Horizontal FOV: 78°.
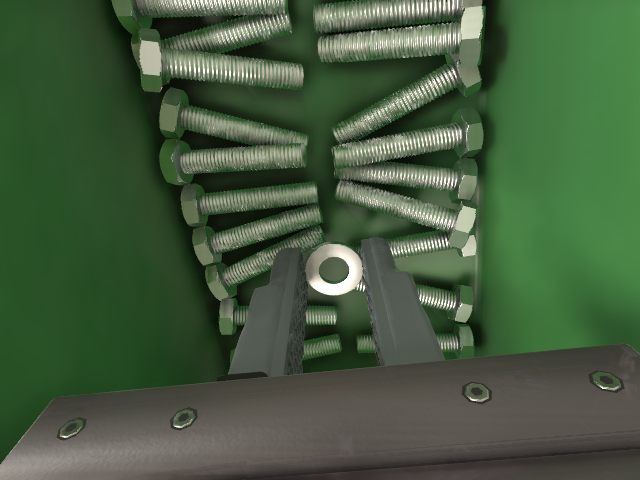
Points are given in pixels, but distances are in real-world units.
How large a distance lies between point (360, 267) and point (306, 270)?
0.072 ft

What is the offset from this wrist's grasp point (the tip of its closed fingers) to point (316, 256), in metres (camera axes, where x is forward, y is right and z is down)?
(-0.004, -0.007, -0.003)

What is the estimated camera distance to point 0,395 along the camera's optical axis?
87mm

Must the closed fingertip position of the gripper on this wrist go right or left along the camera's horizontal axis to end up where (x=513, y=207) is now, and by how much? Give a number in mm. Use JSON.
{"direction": "right", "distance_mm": 67}

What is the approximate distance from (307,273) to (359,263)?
0.022 meters

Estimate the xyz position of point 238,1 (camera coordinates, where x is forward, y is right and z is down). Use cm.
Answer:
(13.3, -2.7, -8.0)

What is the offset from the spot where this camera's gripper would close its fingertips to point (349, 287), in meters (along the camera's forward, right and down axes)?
(0.001, 0.007, 0.010)

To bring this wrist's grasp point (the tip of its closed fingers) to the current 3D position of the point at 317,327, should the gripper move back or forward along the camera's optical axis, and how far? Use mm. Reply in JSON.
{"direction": "forward", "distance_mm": 47}

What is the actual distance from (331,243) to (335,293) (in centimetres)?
2.3

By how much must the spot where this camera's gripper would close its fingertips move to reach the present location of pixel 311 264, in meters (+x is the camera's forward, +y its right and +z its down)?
(-0.003, -0.009, 0.000)

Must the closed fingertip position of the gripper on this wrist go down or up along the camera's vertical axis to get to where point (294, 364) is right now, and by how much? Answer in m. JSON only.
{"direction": "down", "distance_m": 0.024}

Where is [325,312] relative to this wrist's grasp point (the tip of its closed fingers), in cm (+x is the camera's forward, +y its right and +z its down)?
(3.3, -0.3, 2.6)

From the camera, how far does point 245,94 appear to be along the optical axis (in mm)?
162

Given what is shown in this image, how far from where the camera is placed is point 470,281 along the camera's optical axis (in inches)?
7.75

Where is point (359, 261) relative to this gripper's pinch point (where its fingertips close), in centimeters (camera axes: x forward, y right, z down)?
(-0.4, 1.0, -0.1)

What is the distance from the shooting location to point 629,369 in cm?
6.6

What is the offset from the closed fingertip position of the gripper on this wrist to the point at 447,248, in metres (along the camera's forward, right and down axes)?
(0.013, 0.051, -0.006)

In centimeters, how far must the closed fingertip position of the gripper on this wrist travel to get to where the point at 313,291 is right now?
4.2

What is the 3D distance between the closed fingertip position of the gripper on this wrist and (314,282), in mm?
11

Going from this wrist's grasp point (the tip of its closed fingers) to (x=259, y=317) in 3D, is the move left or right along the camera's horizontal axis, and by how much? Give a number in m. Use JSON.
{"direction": "left", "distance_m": 0.023}
